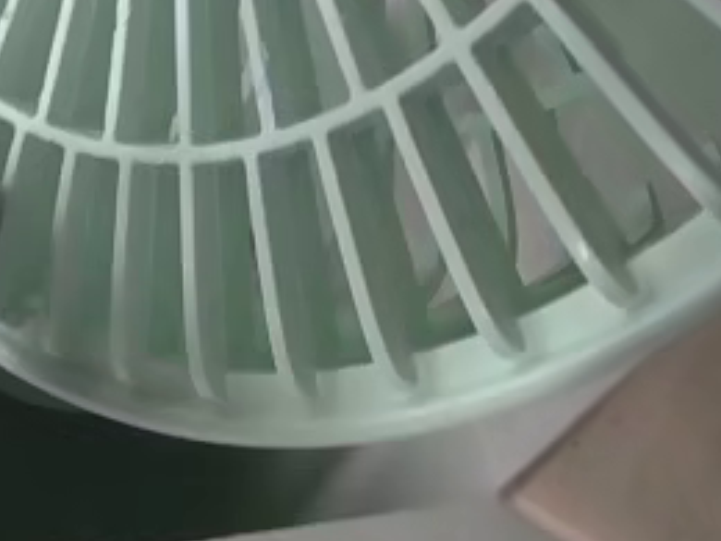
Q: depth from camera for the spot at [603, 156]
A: It's about 3.1 inches away.
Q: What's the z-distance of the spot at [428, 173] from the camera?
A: Maybe 3.3 inches.
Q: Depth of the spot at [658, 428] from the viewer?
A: Looks like 5.5 inches.
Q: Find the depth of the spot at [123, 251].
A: I'd say 3.9 inches.
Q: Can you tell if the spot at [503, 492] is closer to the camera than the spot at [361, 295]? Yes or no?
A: No.
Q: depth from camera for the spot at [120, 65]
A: It's roughly 3.8 inches from the lens.
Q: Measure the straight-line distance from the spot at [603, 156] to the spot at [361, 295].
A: It's about 0.9 inches.
